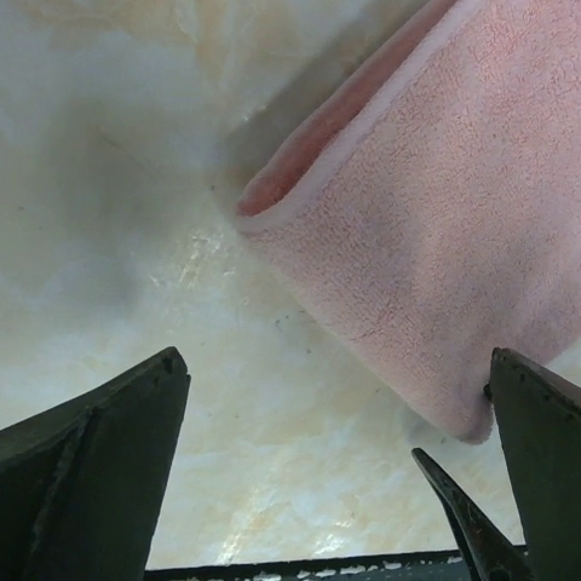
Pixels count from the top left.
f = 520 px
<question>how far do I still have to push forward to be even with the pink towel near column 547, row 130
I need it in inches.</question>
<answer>Roughly 3.7 inches</answer>
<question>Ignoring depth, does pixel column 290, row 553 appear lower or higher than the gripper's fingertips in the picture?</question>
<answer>Lower</answer>
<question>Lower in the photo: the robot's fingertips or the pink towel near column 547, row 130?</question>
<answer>The robot's fingertips</answer>
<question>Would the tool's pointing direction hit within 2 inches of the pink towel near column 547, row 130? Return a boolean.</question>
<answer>False</answer>
